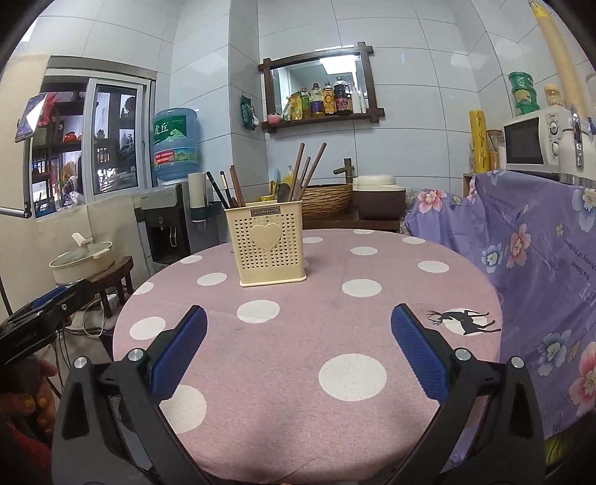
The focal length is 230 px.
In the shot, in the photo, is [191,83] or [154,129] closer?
[154,129]

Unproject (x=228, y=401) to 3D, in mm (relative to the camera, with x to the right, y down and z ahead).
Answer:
(-70, 160, 179)

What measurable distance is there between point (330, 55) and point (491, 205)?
1266 mm

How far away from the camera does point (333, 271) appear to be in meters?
0.473

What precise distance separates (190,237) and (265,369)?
0.970 m

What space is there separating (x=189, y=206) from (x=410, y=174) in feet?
4.081

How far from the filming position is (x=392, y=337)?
0.253 metres

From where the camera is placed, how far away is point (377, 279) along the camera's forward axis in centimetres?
41.3

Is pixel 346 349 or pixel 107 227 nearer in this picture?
pixel 346 349

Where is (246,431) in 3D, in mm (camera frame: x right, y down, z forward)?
(-46, 167, 146)

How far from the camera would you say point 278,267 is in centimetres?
43.3

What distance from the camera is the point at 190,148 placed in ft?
3.348

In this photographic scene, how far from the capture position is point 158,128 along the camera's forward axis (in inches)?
35.79

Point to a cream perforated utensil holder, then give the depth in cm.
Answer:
[271, 243], 41.7 cm

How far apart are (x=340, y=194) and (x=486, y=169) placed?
2.756ft

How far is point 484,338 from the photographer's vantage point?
7.86 inches

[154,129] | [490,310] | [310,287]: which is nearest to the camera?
[490,310]

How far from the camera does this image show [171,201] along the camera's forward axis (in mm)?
949

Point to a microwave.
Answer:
(536, 142)

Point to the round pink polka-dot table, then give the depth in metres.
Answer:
[298, 354], 0.247 metres
